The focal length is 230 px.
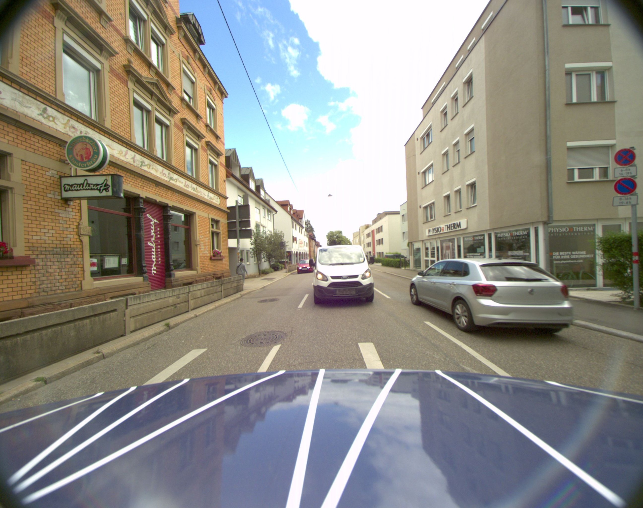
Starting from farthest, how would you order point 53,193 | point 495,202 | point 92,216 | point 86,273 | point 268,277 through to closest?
1. point 268,277
2. point 495,202
3. point 92,216
4. point 86,273
5. point 53,193

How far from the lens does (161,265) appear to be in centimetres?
839

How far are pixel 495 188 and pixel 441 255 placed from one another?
20.4ft

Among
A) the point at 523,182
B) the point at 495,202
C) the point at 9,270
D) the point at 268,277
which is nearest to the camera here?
the point at 9,270

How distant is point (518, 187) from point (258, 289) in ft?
42.4

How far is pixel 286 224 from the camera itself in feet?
136

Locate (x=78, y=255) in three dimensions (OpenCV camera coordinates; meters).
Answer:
(-5.88, -0.01, 5.43)

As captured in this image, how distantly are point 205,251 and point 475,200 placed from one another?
1426cm

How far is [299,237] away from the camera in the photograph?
1946 inches

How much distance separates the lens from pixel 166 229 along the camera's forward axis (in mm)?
8538

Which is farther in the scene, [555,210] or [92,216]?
[555,210]

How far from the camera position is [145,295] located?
7.24m

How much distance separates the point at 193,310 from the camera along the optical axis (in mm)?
7143

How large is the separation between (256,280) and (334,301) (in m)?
12.5

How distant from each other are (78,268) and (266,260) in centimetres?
1970

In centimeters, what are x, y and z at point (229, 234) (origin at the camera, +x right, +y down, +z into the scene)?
(-584, -135, 1407)

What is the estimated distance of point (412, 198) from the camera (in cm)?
2016

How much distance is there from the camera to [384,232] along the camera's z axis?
48579 millimetres

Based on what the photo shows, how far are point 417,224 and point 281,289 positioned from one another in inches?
516

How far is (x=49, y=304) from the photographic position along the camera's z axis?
15.8 ft

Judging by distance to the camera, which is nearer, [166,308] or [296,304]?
[166,308]

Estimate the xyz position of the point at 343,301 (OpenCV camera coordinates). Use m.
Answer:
(0.69, 1.48, 7.41)

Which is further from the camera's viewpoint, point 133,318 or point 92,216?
point 92,216
